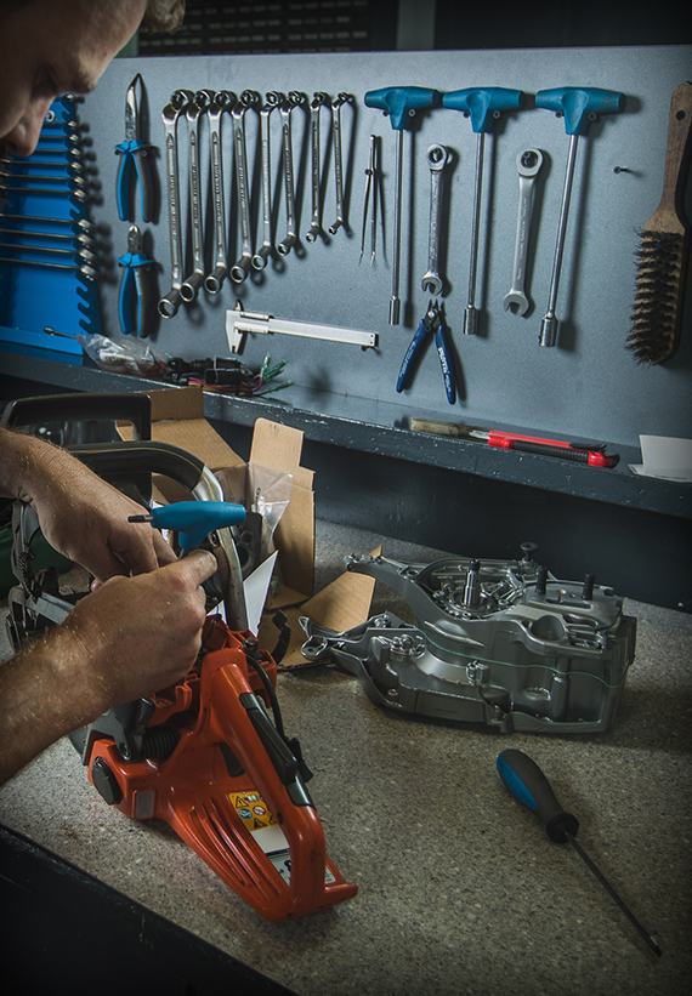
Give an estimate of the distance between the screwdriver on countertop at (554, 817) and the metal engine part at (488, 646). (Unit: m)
0.154

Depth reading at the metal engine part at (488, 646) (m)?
0.874

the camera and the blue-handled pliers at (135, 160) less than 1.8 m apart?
Yes.

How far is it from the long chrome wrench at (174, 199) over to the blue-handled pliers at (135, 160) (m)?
0.076

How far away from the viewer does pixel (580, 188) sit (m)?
1.083

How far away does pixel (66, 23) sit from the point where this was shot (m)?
0.548

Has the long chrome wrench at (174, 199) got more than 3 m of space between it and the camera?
No.

